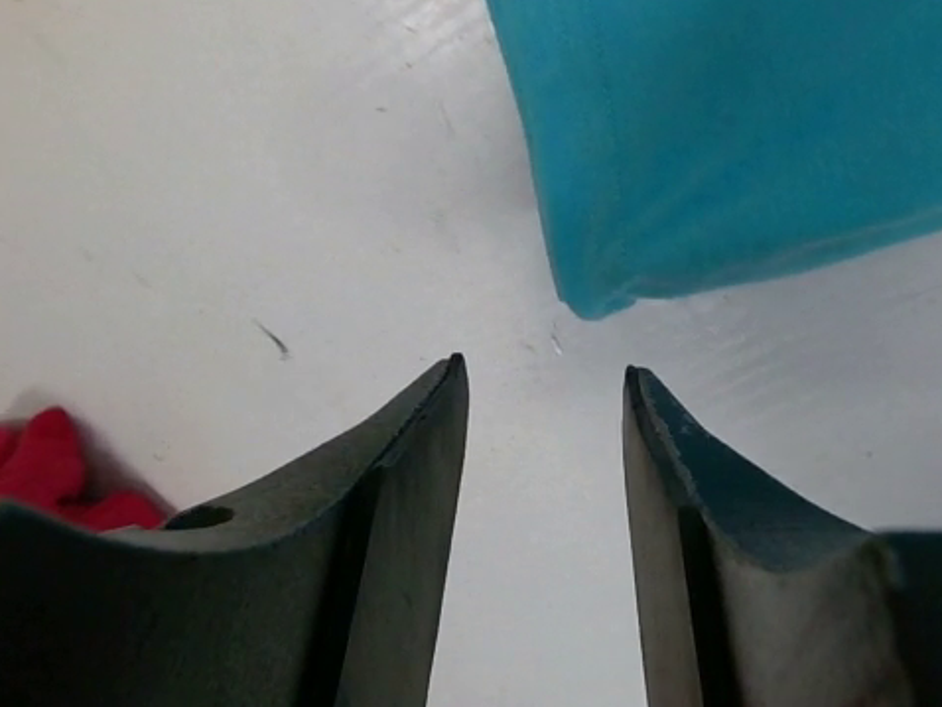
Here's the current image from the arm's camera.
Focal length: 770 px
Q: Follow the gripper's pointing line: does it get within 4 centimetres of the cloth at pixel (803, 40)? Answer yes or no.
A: no
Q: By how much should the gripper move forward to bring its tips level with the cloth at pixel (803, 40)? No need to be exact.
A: 6 centimetres.
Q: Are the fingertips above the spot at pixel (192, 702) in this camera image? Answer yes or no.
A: Yes.
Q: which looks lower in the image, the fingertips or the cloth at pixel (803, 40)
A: The fingertips.
